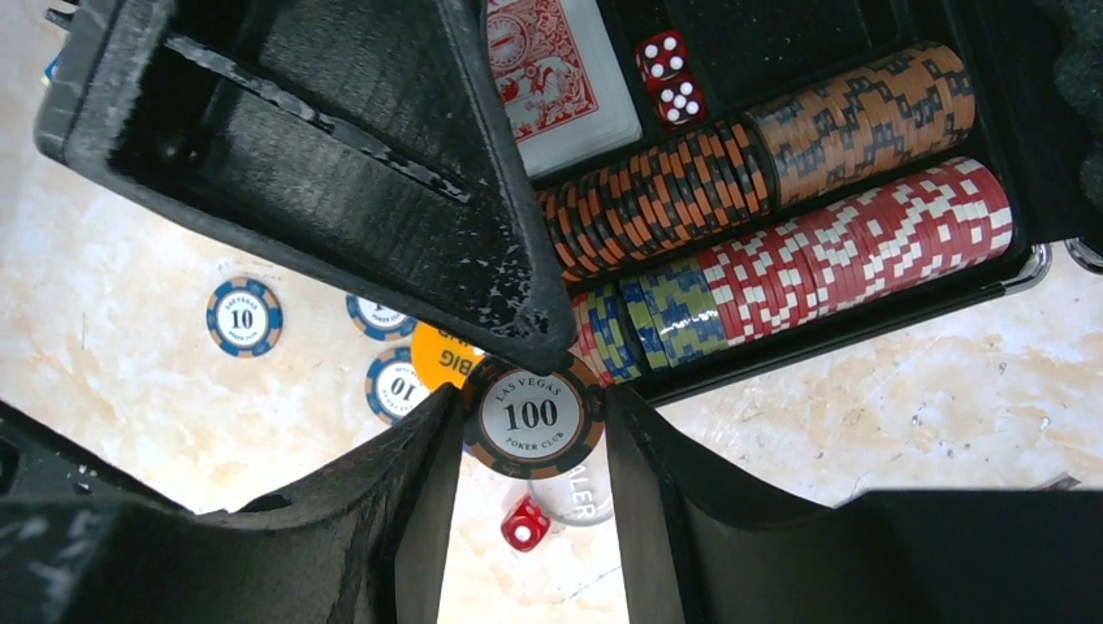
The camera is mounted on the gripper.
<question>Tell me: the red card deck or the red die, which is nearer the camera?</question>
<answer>The red card deck</answer>
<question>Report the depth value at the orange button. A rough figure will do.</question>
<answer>~10 inches</answer>
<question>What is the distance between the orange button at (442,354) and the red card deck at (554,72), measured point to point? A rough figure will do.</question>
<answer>~5 inches</answer>
